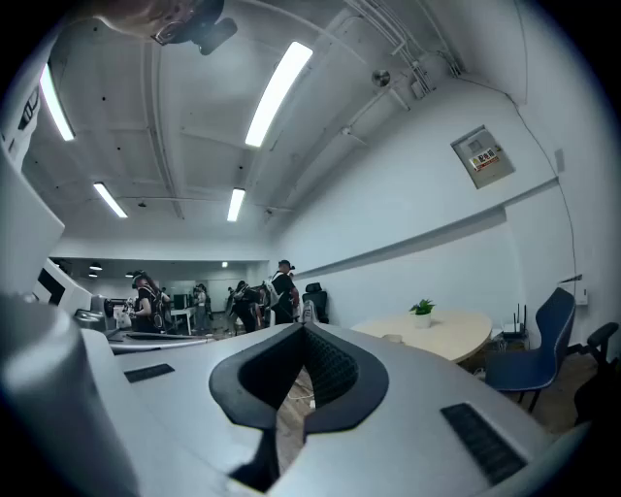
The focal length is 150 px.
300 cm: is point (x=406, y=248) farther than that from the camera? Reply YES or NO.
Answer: NO.
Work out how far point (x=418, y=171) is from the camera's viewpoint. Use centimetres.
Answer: It's about 128 cm away.
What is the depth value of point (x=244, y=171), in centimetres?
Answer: 250 cm from the camera.
